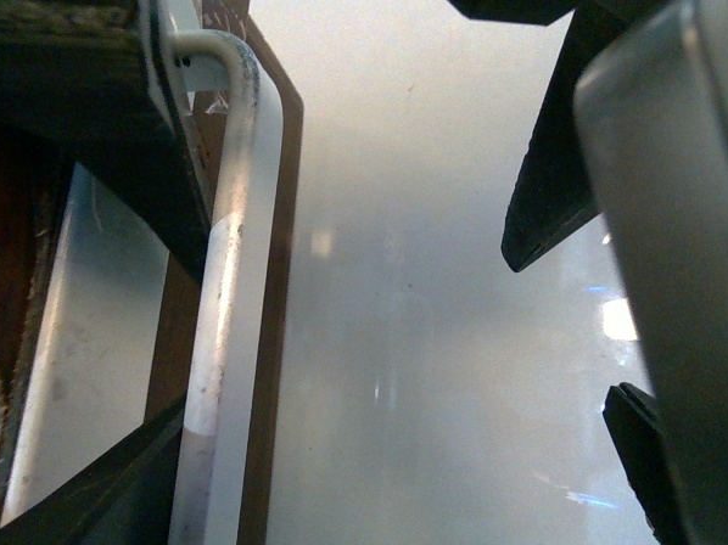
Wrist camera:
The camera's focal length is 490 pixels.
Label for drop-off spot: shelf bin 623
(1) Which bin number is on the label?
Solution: The label gives bin number 623.
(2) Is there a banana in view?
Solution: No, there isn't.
(3) distance left right from fingers to the handle at column 219, row 316? Give it in mm.
Solution: 34 to the left
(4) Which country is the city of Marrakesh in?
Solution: Morocco
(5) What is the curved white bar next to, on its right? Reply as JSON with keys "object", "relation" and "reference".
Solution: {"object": "curved white bar", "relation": "next to", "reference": "shiny pale surface"}
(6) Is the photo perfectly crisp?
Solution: No, it's somewhat soft and grainy.
